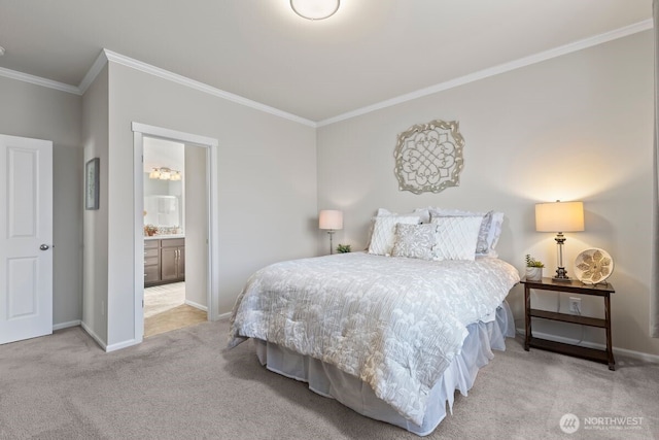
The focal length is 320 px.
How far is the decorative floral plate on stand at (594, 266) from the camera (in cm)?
254.9
